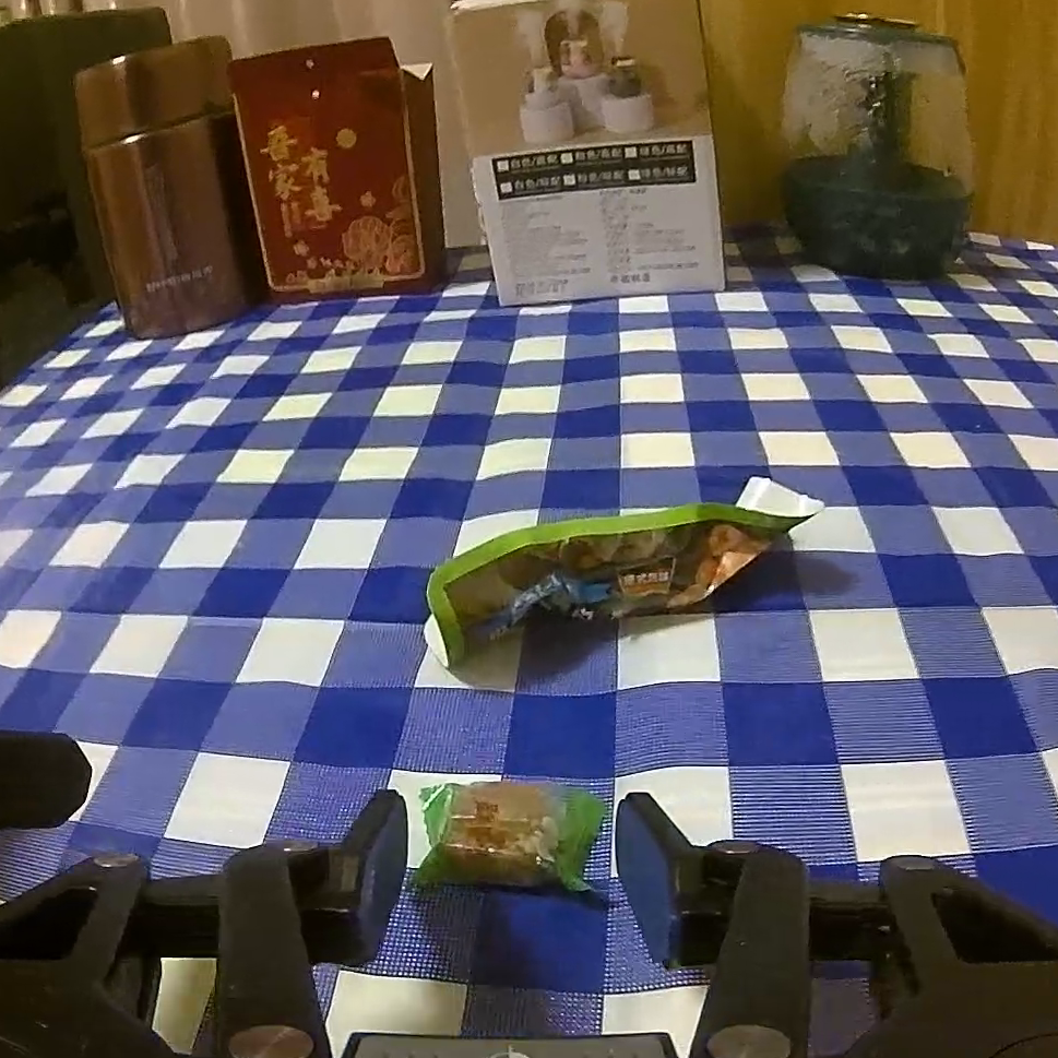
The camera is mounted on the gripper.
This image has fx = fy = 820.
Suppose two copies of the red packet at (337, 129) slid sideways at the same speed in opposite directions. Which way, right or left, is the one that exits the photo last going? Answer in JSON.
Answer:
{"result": "right"}
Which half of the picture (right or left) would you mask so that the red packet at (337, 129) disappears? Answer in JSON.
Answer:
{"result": "left"}
